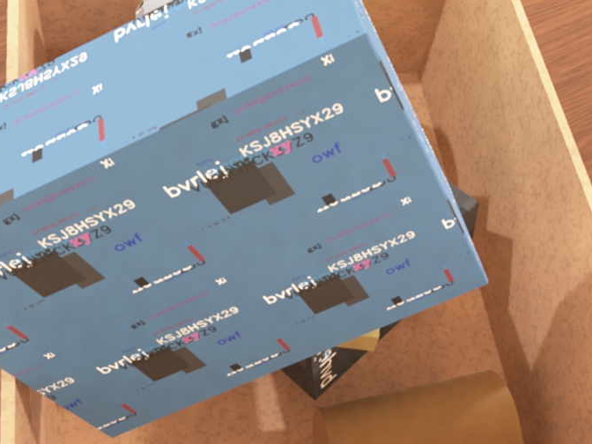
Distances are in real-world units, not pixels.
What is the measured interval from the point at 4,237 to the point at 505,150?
1.149 feet

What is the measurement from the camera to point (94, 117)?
30.1cm

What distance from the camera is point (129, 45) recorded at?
1.037ft

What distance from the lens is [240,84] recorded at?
28.0cm

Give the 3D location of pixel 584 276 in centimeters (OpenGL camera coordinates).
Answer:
(15.6, -2.9, -47.2)

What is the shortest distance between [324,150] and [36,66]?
32.2cm

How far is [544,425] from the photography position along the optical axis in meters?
0.53

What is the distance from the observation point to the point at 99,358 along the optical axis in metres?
0.37

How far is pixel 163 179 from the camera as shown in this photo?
11.82 inches

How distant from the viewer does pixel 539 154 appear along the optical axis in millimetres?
515

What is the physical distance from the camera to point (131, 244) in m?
0.32

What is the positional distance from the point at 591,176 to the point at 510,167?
16.7 cm

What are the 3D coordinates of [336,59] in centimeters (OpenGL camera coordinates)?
(1.3, 5.1, -27.5)

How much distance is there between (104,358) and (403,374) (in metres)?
0.26

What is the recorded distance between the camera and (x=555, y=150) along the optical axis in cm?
49.5

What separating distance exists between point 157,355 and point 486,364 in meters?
0.28

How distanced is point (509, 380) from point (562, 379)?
77 mm

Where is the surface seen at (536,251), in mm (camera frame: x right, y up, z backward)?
(145, -18, -528)
